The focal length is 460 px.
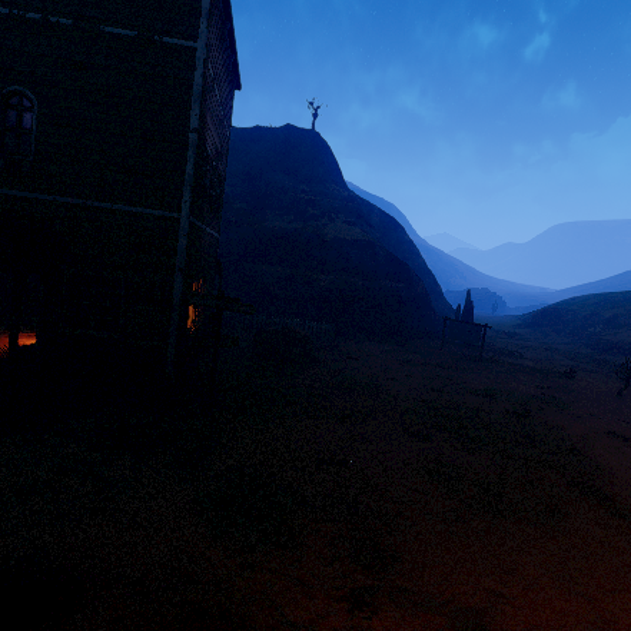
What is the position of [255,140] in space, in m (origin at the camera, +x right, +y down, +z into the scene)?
(-7.32, -21.30, 55.70)

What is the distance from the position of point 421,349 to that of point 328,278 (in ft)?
25.8

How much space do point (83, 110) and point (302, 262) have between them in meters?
23.5

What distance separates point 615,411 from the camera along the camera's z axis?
18.6 metres

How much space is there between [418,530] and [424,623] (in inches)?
86.0

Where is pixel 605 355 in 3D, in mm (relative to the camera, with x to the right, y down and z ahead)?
(22953, 3130, 36296)

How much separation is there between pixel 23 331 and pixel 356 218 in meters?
33.5

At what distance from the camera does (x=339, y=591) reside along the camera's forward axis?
604cm

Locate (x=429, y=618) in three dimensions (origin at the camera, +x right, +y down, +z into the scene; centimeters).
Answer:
(145, 384, 581)

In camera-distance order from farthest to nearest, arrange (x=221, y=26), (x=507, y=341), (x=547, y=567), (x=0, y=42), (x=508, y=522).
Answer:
(x=507, y=341), (x=221, y=26), (x=0, y=42), (x=508, y=522), (x=547, y=567)

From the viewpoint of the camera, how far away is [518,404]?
58.1ft

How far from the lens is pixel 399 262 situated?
120 feet

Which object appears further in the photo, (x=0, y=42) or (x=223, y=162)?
(x=223, y=162)

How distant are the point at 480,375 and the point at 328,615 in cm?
1885

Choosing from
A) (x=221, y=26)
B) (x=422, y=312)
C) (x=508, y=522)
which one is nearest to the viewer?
(x=508, y=522)

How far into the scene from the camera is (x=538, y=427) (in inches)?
568

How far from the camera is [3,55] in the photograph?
34.2ft

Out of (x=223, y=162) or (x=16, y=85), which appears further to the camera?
(x=223, y=162)

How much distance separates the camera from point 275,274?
3022cm

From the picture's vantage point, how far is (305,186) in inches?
1939

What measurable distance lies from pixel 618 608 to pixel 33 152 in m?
14.1

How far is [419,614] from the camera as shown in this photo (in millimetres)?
5836

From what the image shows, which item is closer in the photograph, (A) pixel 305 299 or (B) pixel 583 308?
(A) pixel 305 299
